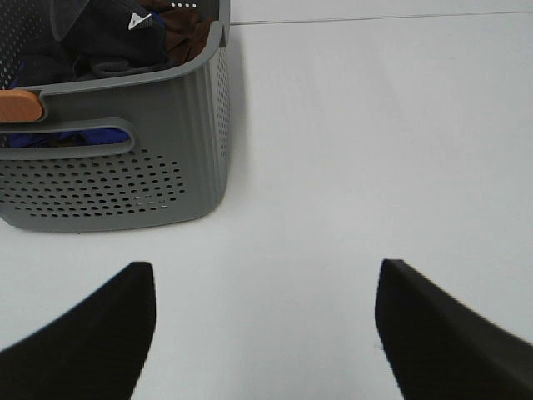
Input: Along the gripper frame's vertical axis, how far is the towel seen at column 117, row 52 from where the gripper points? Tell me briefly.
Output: A correction of 1.8in up.
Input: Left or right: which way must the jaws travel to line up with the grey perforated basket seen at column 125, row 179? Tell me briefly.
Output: left
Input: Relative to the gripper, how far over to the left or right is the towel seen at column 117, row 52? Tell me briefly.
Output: About 5.9in to the left, I think.
